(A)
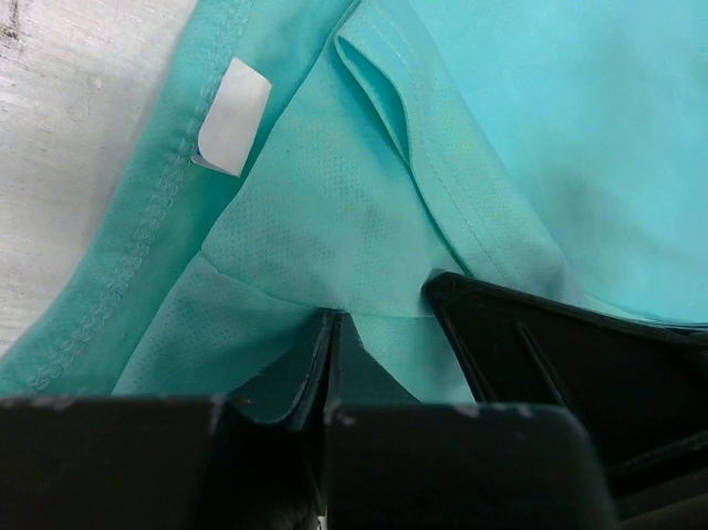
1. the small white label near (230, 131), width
Approximately 1.4 centimeters
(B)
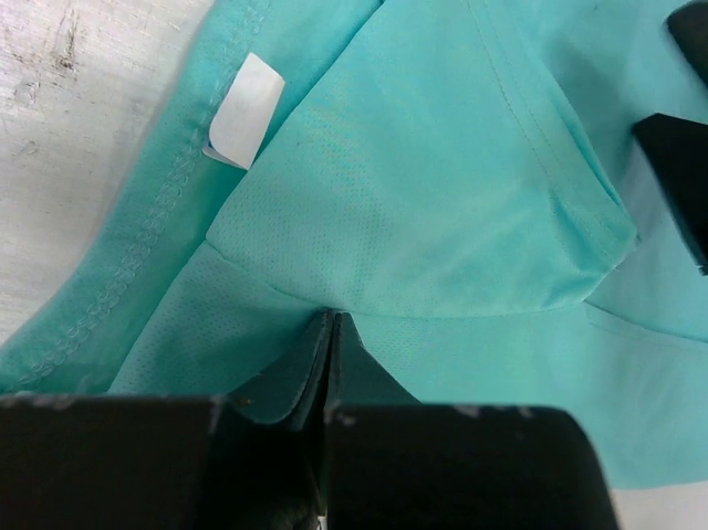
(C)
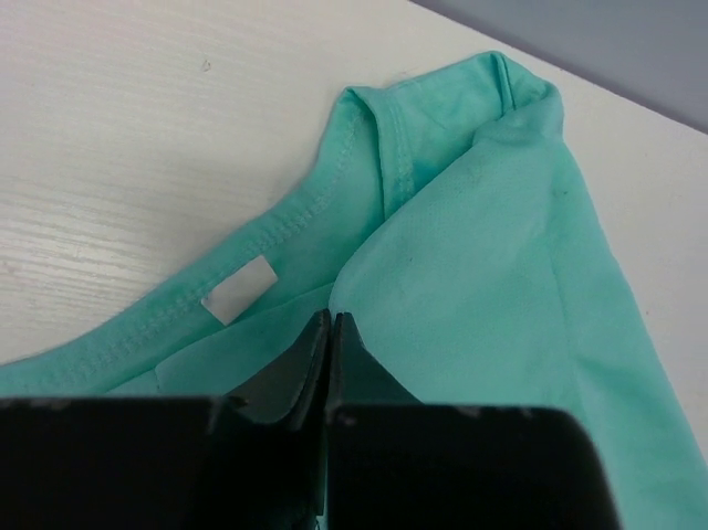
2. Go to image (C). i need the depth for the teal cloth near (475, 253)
Approximately 18.3 centimeters
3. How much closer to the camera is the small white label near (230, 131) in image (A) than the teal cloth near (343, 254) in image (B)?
2.7 centimeters
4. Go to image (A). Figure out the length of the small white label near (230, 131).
Approximately 3.0 centimeters
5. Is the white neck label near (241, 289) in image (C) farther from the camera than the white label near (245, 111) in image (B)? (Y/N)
Y
